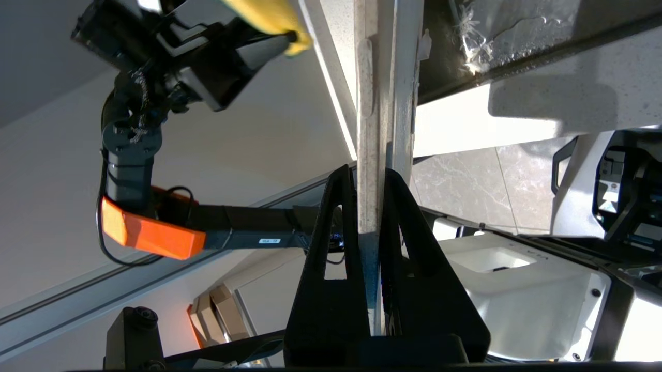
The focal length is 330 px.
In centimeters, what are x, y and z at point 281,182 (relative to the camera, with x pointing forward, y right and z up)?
(81.8, -12.0, 0.9)

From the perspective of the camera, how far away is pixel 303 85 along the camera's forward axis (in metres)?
0.836

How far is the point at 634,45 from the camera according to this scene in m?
0.373

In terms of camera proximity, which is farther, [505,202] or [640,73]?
[505,202]

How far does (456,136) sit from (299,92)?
0.399 metres

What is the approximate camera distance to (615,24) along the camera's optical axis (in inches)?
15.15

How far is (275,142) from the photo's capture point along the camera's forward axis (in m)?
0.809

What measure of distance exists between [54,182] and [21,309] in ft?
0.858

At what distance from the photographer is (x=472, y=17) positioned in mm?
742

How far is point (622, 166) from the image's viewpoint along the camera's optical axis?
0.947 m

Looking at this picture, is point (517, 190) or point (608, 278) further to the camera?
point (517, 190)

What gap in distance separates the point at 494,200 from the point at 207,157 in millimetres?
1346

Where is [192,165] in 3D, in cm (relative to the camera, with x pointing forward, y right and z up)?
(74.5, -30.9, 4.5)

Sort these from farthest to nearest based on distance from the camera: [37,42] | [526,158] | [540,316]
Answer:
[526,158] → [37,42] → [540,316]

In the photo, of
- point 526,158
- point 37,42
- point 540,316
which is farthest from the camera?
point 526,158

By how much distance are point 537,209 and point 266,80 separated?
1.243 metres

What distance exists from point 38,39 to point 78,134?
18.7 cm

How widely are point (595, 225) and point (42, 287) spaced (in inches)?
57.42

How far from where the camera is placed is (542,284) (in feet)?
1.192

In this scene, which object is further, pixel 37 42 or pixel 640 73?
pixel 37 42

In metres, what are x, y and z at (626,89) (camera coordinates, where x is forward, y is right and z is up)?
(0.392, 0.352, 0.115)

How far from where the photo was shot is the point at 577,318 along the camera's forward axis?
397mm

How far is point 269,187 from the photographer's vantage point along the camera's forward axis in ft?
2.653
